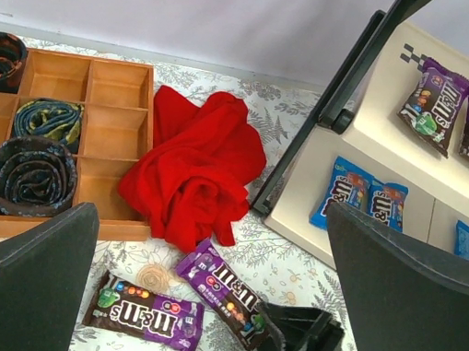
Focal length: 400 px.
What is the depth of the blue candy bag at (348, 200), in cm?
55.8
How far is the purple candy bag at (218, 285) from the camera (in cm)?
46.5
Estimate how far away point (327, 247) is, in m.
0.53
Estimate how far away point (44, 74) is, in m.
0.58
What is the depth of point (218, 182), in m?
0.45
